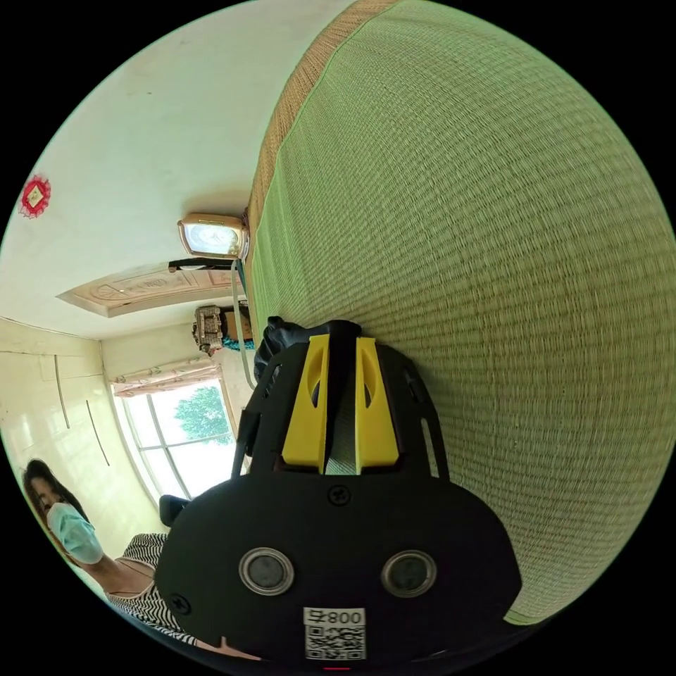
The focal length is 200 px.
estimated 3D distance, pixel x=187, y=382 to pixel x=213, y=420 = 2.7 feet
proximity winner pixel x=186, y=226 vs pixel x=215, y=448 = pixel x=186, y=226
pixel x=222, y=383/pixel x=399, y=341 closer to camera = pixel x=399, y=341
depth to pixel x=187, y=382 = 8.6 feet
pixel x=213, y=420 depth from viewpoint = 9.7 feet
spatial distance pixel x=186, y=226 to pixel x=399, y=341 = 3.7 feet
